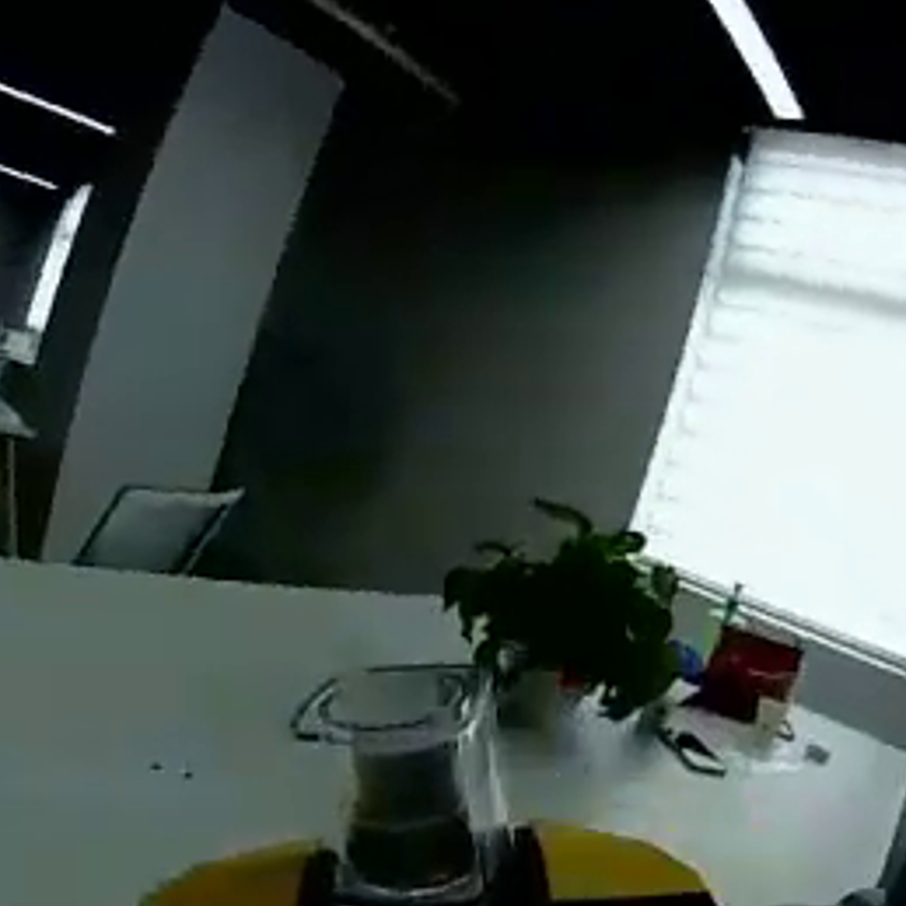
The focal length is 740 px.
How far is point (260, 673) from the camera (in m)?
1.000
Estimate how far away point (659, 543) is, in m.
2.651
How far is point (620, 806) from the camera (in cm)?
90.2
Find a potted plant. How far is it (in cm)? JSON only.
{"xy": [578, 617], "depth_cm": 104.7}
